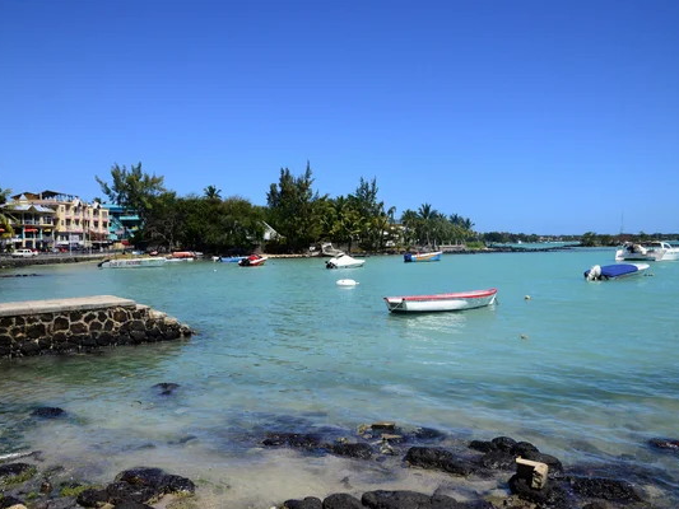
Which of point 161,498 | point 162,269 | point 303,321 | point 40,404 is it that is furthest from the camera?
point 162,269

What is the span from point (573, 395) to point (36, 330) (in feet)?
45.6

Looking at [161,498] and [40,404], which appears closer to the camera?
[161,498]

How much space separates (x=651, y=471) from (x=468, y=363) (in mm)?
7426

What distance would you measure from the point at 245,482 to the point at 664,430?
7.28 meters

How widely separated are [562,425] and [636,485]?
8.26 feet

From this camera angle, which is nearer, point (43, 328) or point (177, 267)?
point (43, 328)

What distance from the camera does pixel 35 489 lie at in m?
7.06

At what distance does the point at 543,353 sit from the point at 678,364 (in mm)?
3431

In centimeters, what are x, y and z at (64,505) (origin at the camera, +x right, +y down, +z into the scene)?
(-330, 302, 660)

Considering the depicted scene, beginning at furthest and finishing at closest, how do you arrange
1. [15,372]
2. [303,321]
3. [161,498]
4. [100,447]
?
[303,321], [15,372], [100,447], [161,498]

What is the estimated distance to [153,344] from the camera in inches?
681

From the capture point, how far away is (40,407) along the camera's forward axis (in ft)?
35.1

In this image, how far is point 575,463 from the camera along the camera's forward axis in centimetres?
818

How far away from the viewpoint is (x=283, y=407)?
1099 centimetres

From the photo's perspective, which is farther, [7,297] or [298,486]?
[7,297]

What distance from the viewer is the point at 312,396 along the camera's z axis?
38.9 feet

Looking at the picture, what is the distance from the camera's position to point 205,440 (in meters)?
9.03

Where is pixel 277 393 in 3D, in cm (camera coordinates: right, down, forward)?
(-136, 303, 1205)

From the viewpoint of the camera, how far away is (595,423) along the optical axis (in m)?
10.1

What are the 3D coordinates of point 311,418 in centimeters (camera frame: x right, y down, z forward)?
(-52, 304, 1033)

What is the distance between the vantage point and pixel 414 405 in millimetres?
11184

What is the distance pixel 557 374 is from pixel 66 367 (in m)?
12.4
